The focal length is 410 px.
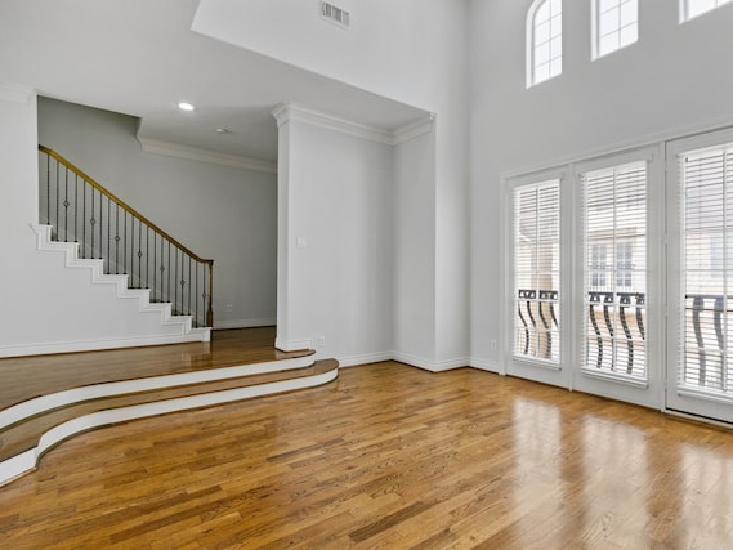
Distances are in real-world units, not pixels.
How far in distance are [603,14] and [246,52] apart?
3.63 metres

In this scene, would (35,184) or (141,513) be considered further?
(35,184)

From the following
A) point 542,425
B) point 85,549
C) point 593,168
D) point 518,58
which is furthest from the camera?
point 518,58

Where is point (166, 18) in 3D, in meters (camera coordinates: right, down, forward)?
(-1.64, -2.11, 3.43)

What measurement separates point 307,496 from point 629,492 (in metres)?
1.82

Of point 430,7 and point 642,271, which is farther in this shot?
point 430,7

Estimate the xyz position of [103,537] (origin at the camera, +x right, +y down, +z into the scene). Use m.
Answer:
(-1.22, 1.22, 1.94)

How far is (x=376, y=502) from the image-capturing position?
87.5 inches

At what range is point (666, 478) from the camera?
2.46 metres

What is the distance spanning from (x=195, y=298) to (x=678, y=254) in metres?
6.69

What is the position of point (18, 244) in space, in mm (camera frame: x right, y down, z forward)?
(-3873, -345, 4696)

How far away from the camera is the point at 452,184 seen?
540 centimetres

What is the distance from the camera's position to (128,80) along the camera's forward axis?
450cm

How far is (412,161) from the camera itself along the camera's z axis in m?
5.63

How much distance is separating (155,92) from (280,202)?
1.83 m

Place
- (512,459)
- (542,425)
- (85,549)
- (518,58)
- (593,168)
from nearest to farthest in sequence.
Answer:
(85,549)
(512,459)
(542,425)
(593,168)
(518,58)

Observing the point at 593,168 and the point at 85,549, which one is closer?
the point at 85,549

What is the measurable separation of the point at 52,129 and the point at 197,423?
5.21 meters

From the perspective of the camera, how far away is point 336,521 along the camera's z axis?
2.06m

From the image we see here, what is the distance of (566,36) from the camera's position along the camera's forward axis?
448 centimetres

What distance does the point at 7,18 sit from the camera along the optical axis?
3.47 m

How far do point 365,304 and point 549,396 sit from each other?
2.54 meters

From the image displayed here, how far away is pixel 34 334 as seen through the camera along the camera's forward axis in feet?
15.8
